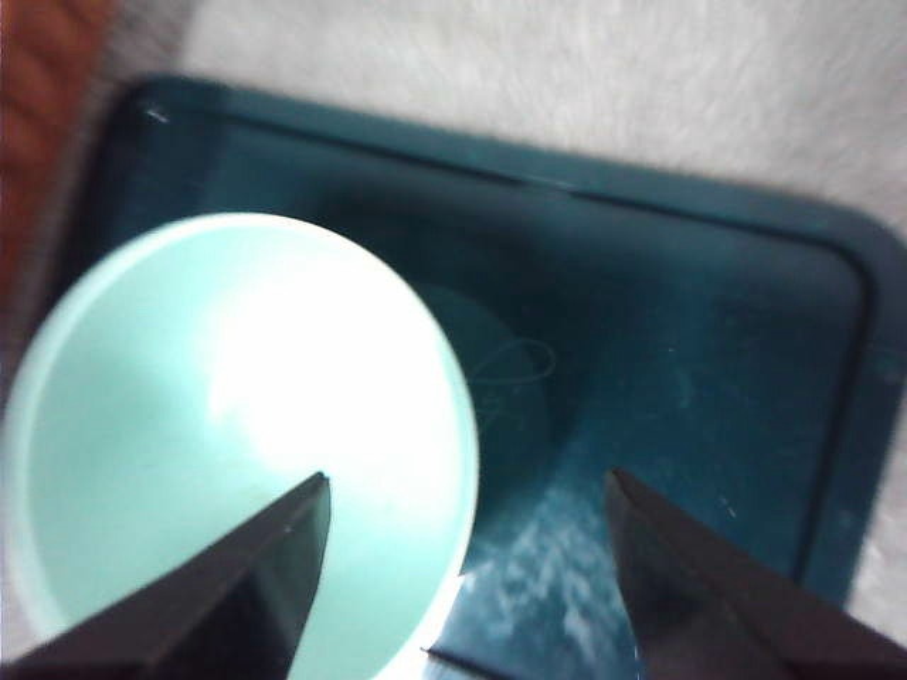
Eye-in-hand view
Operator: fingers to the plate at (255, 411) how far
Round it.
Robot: Around 10cm.
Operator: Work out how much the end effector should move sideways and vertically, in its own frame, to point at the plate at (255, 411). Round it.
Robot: Left by 7cm, down by 2cm.
